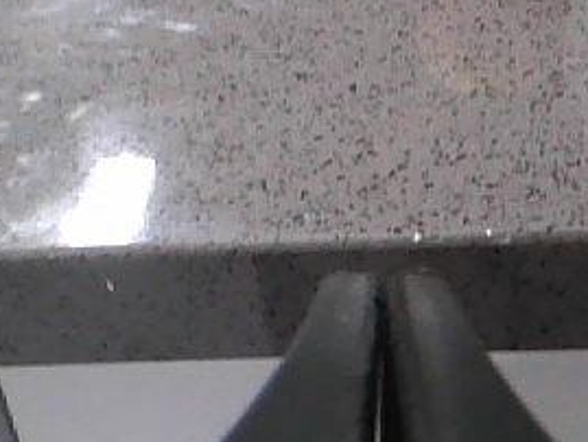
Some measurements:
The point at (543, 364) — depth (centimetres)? 29.1 centimetres
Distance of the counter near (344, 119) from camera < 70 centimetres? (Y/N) Y
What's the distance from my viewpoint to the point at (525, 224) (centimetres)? 26.9 centimetres
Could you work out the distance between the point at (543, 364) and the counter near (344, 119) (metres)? 0.089 metres
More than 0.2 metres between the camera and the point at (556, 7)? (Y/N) Y
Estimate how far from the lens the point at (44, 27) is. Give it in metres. 0.387 metres
